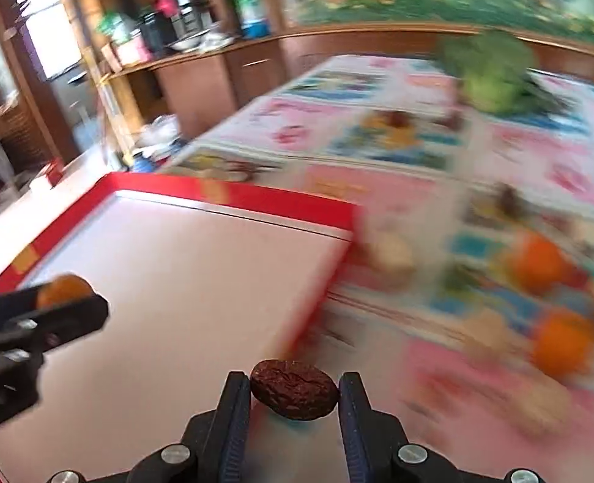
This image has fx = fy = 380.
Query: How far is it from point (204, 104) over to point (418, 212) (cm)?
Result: 153.9 cm
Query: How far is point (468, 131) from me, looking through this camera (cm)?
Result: 35.8 cm
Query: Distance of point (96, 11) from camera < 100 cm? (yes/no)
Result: No
